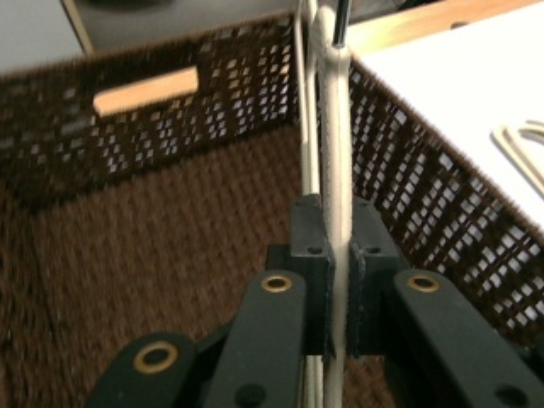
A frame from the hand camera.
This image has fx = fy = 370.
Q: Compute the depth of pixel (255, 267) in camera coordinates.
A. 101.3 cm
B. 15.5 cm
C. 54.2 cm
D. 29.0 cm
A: D. 29.0 cm
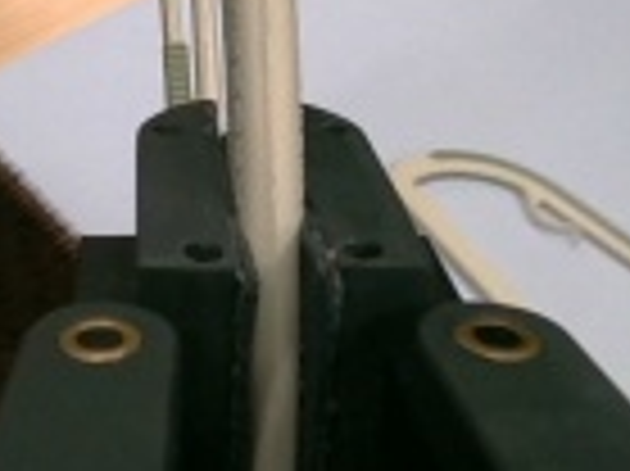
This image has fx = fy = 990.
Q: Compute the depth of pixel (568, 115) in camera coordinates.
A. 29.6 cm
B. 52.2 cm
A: B. 52.2 cm
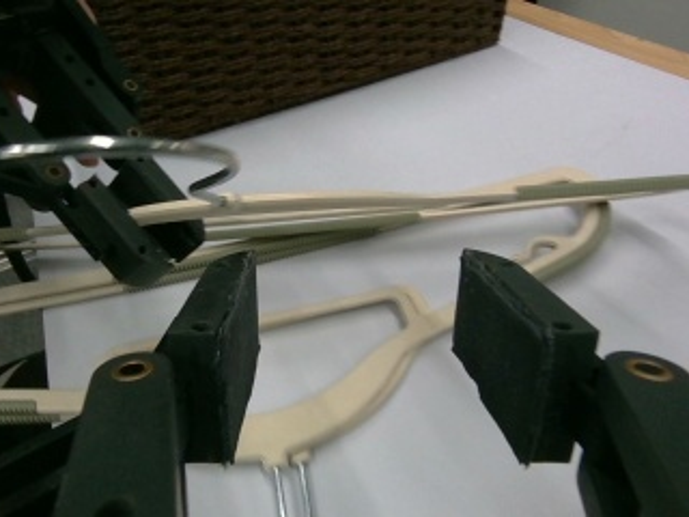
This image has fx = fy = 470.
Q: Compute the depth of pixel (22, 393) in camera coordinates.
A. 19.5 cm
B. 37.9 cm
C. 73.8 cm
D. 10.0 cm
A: A. 19.5 cm
